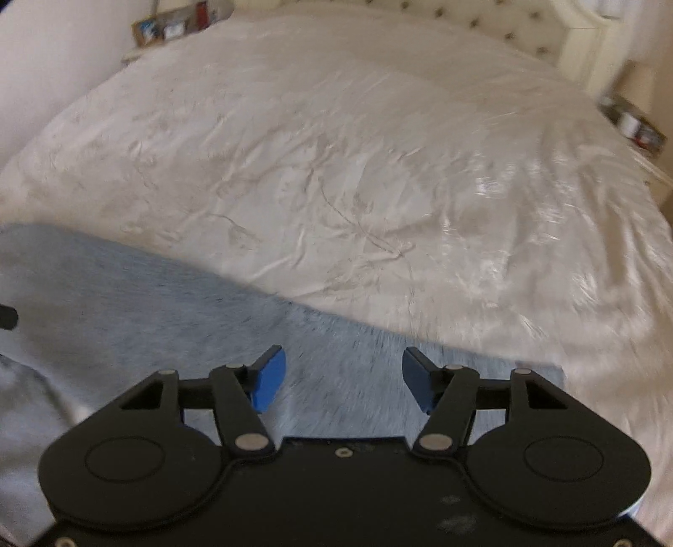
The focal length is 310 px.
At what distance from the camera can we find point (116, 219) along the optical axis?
308 millimetres

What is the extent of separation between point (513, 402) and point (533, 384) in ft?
0.049

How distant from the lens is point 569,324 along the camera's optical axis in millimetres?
242

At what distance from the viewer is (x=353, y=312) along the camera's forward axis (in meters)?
0.252

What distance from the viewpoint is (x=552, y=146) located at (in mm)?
444

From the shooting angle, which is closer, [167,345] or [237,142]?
[167,345]

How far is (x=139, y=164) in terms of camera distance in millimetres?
372

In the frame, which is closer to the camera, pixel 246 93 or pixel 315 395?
pixel 315 395

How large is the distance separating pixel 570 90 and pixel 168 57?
1302mm

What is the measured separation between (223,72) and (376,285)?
64.2 centimetres

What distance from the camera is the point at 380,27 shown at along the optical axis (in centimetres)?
76.3

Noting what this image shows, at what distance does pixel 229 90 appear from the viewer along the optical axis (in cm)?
50.3

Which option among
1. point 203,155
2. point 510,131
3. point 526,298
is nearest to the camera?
point 526,298

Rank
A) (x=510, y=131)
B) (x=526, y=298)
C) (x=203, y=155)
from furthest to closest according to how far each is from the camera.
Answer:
(x=510, y=131) → (x=203, y=155) → (x=526, y=298)

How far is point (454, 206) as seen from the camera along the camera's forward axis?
0.328 metres

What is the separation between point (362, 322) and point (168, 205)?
25.9 centimetres

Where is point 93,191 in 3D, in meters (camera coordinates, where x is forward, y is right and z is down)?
(0.343, -0.362, -0.132)

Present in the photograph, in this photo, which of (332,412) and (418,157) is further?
(418,157)

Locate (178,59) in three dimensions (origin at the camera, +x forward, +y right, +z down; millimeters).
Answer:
(650, -465, -642)

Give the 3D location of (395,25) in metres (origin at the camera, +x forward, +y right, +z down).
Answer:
(0.779, 0.193, -0.860)

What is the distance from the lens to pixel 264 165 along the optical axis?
35.7cm

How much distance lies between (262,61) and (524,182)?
25.05 inches

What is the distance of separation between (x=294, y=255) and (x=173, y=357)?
0.456 ft
